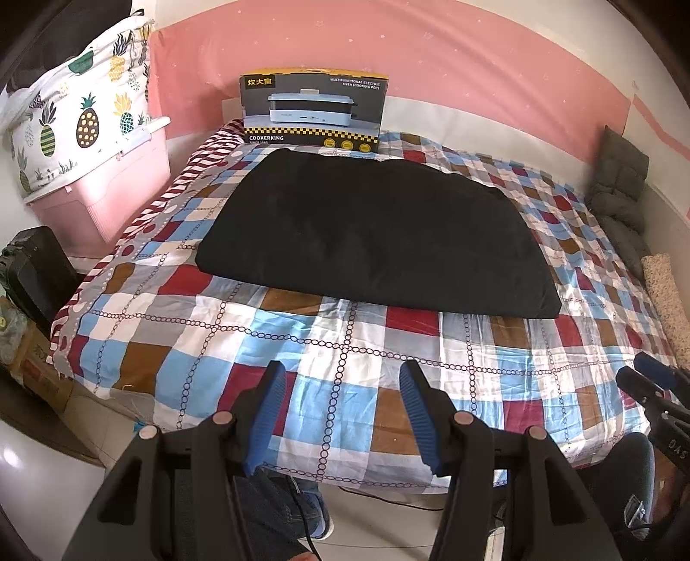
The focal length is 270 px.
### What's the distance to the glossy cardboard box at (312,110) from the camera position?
0.614 metres

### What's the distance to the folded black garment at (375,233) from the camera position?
0.344 metres

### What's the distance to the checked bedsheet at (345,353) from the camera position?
0.287 metres

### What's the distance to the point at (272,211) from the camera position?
0.351 metres

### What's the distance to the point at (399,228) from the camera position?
0.347 metres

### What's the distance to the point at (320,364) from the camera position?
0.275 metres

